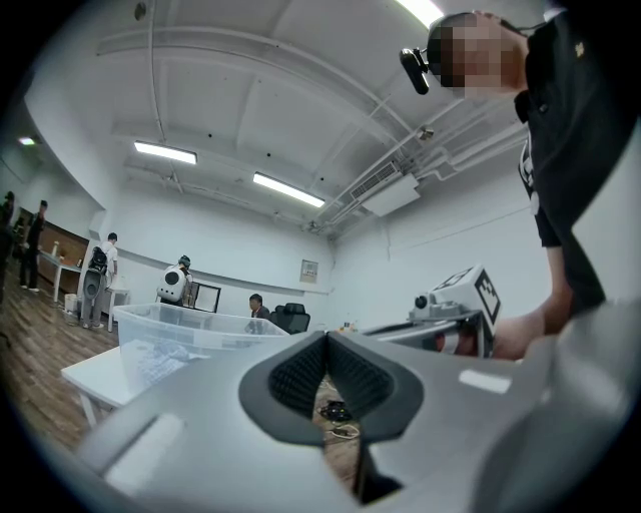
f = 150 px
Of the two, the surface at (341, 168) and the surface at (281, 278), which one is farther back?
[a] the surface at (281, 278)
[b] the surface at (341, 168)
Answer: [a] the surface at (281, 278)
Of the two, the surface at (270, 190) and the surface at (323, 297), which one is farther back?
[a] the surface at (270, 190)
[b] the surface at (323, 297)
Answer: [b] the surface at (323, 297)
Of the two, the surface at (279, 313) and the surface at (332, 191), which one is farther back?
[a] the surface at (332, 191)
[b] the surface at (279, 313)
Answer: [a] the surface at (332, 191)
